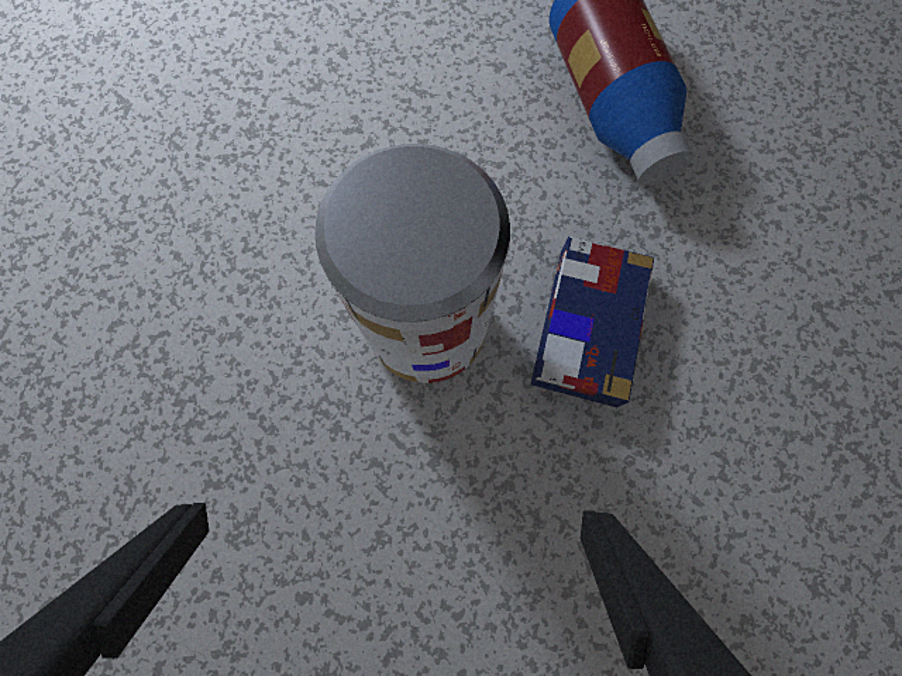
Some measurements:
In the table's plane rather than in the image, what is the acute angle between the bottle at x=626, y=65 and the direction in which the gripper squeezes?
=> Roughly 73 deg.
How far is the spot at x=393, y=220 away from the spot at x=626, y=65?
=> Roughly 188 mm.
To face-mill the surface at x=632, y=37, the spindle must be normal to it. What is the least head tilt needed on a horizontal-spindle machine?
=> Roughly 84 deg.
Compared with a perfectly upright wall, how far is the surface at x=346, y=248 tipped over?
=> Roughly 90 deg.
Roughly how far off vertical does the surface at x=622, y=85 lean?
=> Roughly 52 deg.
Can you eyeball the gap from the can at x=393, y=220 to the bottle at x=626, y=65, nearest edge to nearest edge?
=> Roughly 110 mm.
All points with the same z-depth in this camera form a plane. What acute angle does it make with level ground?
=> Roughly 15 deg.
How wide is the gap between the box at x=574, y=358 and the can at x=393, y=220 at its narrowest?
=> Roughly 30 mm.
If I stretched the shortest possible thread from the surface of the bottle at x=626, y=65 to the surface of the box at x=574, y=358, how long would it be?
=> Roughly 44 mm.
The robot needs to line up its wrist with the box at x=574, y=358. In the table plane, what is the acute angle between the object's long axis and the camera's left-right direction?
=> Roughly 75 deg.
